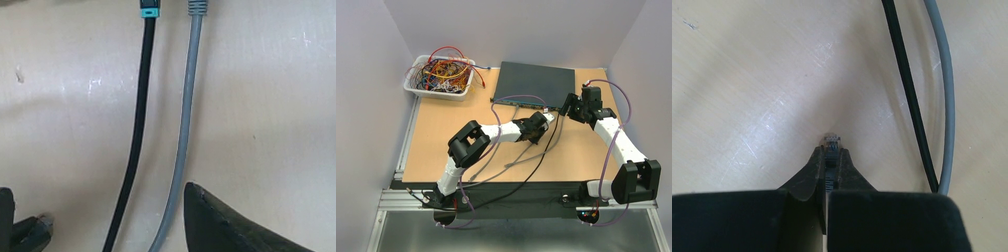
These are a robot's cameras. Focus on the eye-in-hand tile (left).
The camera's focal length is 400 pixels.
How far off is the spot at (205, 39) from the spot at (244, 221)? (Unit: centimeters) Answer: 18.4
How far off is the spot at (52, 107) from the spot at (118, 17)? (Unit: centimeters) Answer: 8.4
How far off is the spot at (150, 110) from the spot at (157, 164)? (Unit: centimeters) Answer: 3.9
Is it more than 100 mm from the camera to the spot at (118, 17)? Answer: Yes.
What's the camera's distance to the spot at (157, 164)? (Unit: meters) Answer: 0.287
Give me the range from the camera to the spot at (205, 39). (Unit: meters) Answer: 0.271
